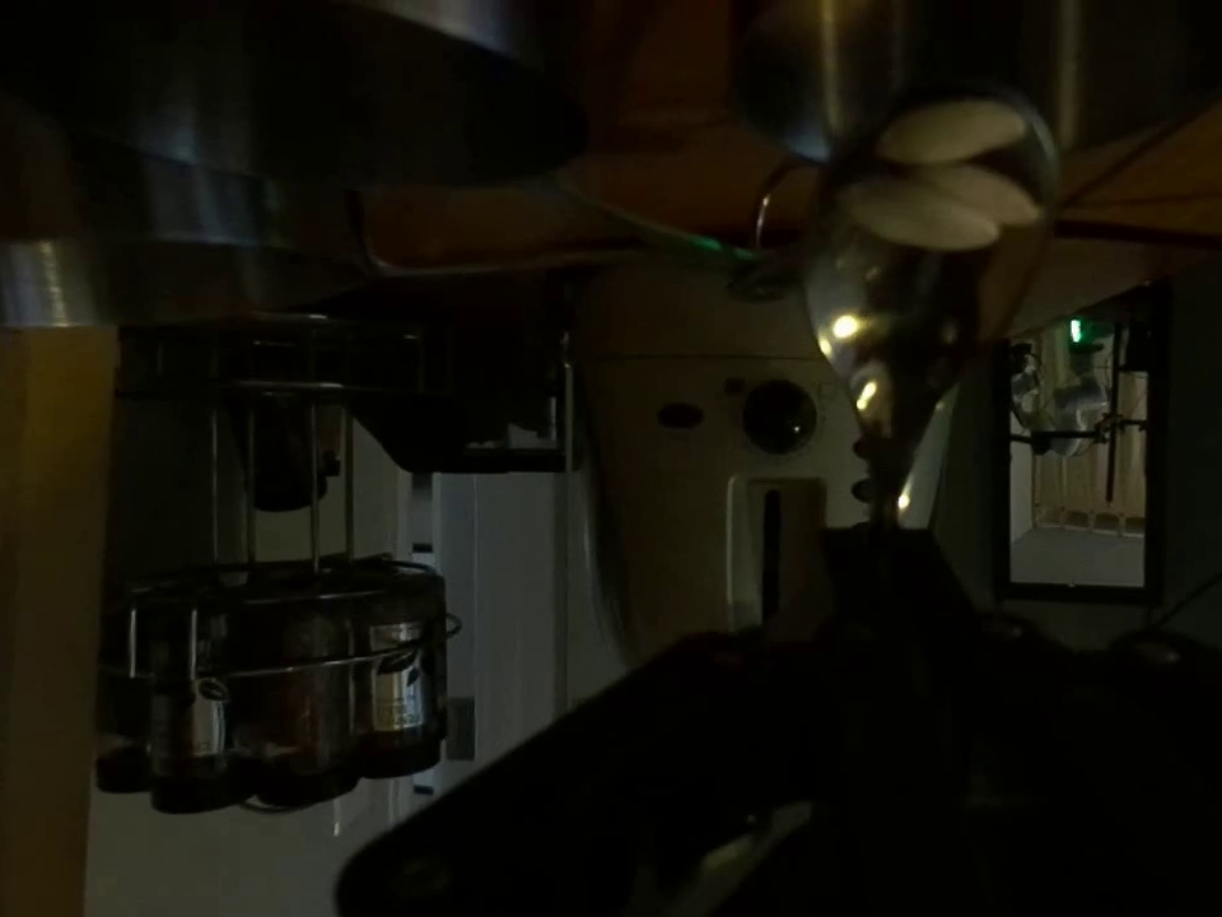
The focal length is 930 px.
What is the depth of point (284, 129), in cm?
14.1
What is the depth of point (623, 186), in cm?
25.0
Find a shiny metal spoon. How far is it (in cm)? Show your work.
Location: (931, 224)
Opposite edges: (806, 241), (999, 335)
Apparent size = √((999 - 806)² + (335 - 241)²) = 215 px
Actual size ≈ 3.2 cm
Depth = focal length × actual size / apparent size = 930 × 3.2 / 215 = 13.8 cm
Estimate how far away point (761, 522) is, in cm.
33.7
